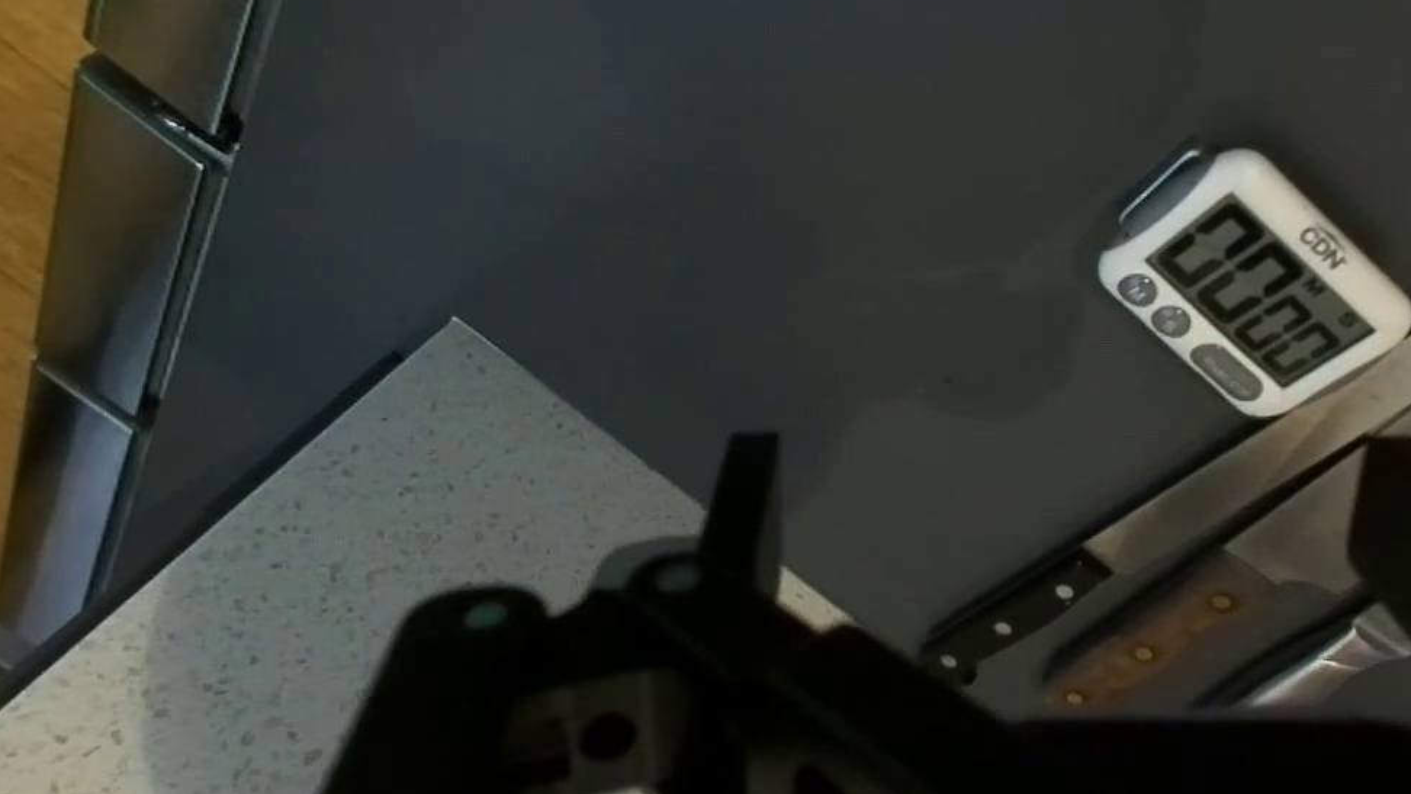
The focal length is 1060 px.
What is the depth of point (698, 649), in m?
0.10
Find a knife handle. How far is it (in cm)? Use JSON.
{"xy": [1214, 601], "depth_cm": 41.1}
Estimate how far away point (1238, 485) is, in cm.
38.2
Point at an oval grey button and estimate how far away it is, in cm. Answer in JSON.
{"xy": [1221, 365], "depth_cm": 33.7}
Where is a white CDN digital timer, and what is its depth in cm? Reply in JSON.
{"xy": [1234, 270], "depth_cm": 32.1}
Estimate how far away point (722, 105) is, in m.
0.37
